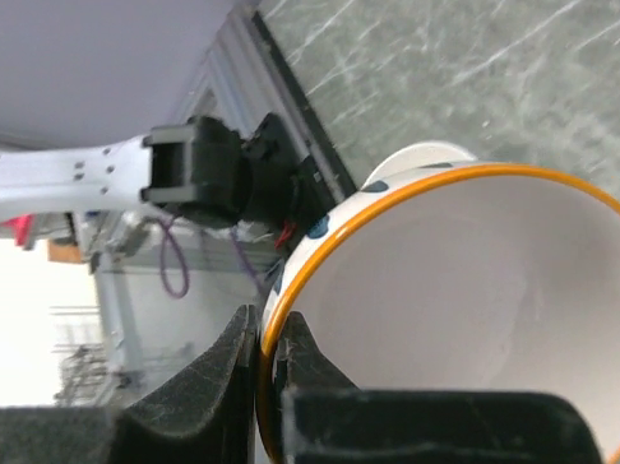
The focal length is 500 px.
Q1. How much farther away does the spot at [134, 365] sit than the spot at [507, 75], in inches? Just the number.
A1. 17.0

Q2. How far is the spot at [17, 311] from me, looking through this camera, in inches? Just the number.
A2. 89.6

Q3. depth from camera for the spot at [540, 239]
Answer in inches. Just the number.
A3. 6.0

